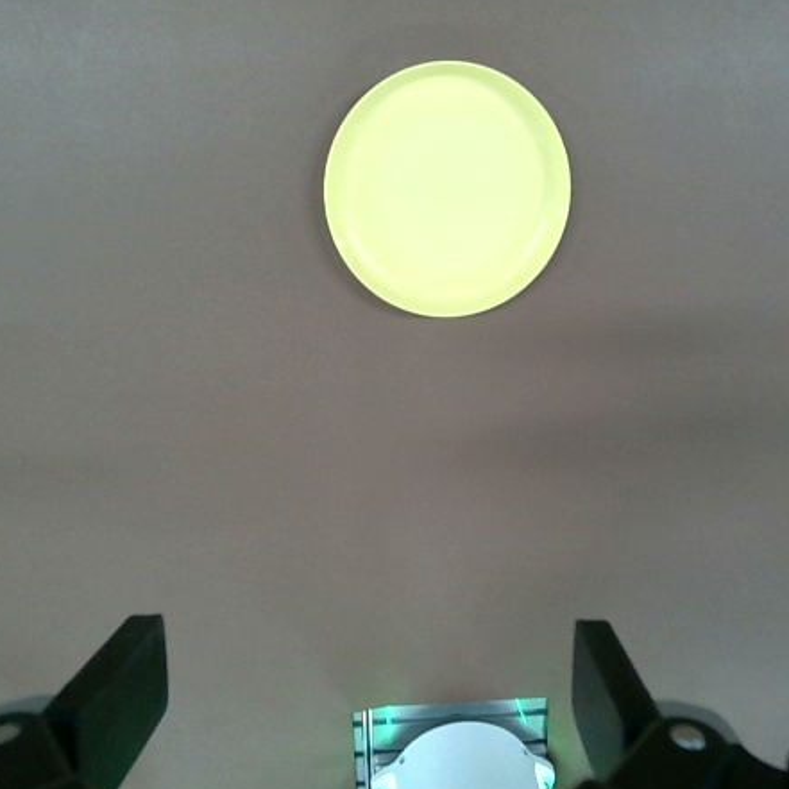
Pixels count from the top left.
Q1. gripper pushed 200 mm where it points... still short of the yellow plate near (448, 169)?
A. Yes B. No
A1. A

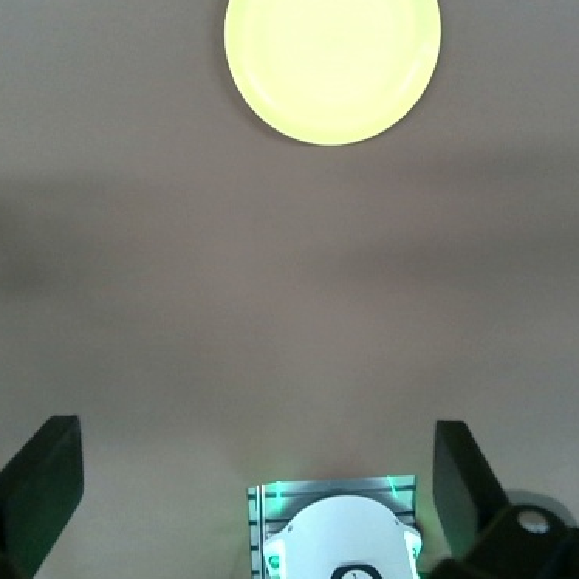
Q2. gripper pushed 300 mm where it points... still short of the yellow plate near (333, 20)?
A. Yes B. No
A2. A

